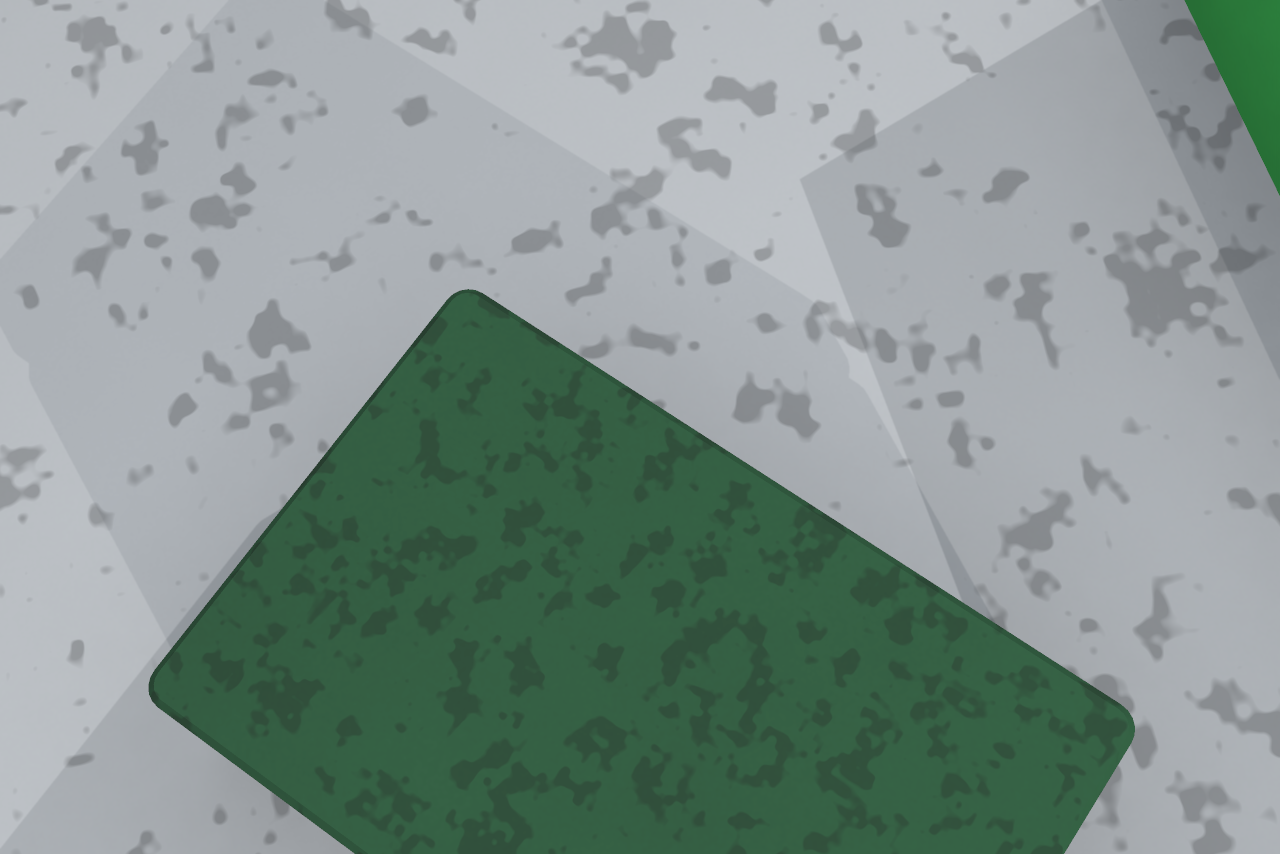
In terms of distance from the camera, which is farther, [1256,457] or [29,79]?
[29,79]

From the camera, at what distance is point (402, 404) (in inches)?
9.58

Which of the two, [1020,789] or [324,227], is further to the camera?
[324,227]

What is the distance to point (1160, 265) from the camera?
28.9 centimetres

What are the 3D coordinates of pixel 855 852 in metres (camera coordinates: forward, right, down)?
(0.221, 0.027, 0.053)

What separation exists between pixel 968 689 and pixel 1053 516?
5.6cm

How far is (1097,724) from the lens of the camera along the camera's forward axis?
22.6cm

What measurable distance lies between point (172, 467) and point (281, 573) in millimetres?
55

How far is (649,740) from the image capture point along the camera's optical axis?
0.744ft

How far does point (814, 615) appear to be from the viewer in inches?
9.12

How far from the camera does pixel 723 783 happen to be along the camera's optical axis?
225mm

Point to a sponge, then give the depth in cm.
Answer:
[611, 643], 23.1 cm

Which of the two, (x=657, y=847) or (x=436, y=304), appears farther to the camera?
(x=436, y=304)

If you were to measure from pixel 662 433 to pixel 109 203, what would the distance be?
0.115 metres

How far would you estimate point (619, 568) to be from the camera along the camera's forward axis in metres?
0.235

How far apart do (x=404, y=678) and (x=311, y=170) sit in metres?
0.105

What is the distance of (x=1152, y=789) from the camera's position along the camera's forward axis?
0.261 meters

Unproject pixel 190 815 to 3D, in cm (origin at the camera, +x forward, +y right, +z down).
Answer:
(26.3, -6.7, 5.8)
